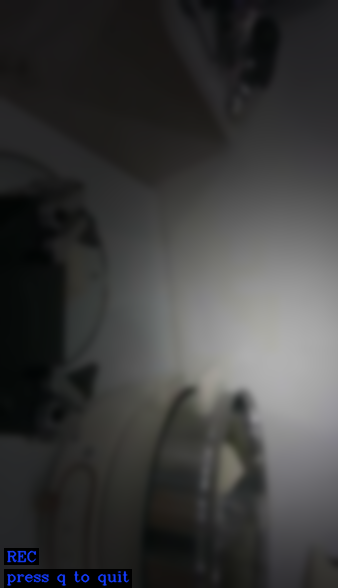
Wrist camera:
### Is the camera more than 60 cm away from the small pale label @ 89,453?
nope

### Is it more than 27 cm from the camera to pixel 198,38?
yep

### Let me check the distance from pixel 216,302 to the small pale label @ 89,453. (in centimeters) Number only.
42.4

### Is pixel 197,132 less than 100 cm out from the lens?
yep

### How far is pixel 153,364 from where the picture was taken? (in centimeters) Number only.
64.0

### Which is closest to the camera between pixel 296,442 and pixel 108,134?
pixel 296,442

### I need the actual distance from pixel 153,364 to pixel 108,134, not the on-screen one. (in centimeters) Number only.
61.4

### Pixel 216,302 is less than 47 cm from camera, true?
nope

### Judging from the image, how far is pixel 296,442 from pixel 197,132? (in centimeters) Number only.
71.5

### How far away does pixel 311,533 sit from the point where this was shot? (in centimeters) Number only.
61.2

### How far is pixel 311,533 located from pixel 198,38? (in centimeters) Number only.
92.8

